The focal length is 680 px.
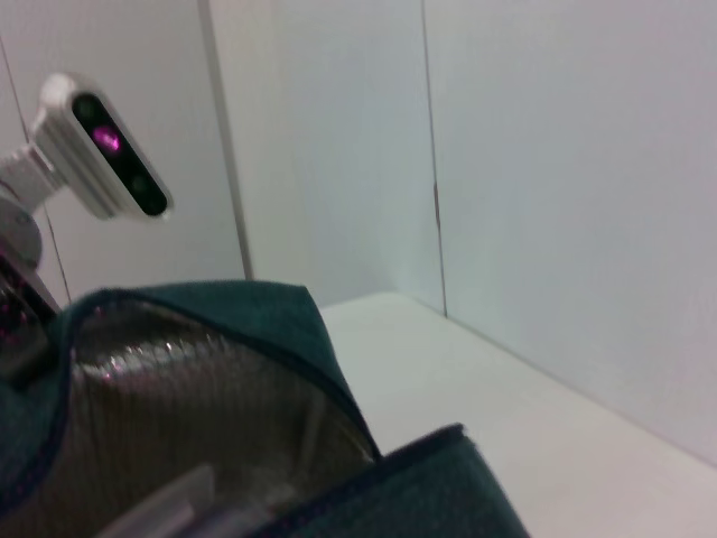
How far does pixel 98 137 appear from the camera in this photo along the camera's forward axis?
1.234ft

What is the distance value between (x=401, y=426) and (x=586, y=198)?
240 millimetres

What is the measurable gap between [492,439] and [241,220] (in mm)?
1051

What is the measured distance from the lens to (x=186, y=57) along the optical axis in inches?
53.75

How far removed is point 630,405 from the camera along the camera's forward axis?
0.556 m

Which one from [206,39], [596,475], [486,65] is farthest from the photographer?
[206,39]

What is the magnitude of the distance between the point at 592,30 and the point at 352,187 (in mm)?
449

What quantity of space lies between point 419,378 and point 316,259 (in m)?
0.473

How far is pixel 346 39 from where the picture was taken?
2.627 ft

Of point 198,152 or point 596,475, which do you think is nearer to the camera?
point 596,475

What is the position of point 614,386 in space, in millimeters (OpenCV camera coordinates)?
(205, 94, 565)

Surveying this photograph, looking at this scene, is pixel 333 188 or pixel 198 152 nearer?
pixel 333 188

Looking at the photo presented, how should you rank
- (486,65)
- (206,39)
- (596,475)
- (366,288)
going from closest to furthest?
(596,475) → (486,65) → (366,288) → (206,39)

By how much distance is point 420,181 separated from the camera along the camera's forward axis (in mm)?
743

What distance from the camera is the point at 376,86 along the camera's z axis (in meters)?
0.771

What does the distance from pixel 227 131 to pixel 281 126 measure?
1.222 feet

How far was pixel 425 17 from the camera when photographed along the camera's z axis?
25.95 inches

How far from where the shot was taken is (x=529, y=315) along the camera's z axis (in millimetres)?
638

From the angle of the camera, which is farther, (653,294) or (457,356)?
(457,356)

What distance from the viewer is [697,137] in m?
0.438

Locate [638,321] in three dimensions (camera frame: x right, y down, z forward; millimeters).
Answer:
(208, 37, 523)

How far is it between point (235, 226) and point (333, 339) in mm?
808

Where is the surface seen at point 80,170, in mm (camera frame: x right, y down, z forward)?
(-163, -58, 390)
